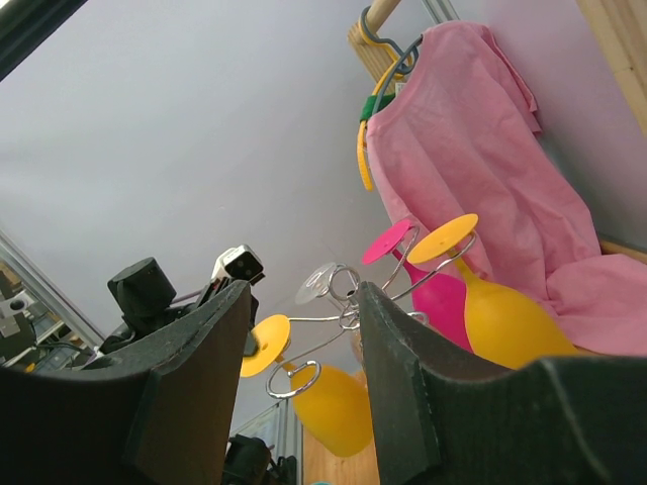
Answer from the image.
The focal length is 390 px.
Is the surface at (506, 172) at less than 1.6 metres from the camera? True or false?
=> True
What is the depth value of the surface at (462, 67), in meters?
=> Somewhere near 0.647 metres.
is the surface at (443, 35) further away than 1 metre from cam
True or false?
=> False
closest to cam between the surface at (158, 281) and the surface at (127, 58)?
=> Going with the surface at (158, 281).
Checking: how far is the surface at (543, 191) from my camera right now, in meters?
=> It's 0.682 metres away.
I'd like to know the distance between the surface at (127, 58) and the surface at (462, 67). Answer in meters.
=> Looks like 0.628 metres.
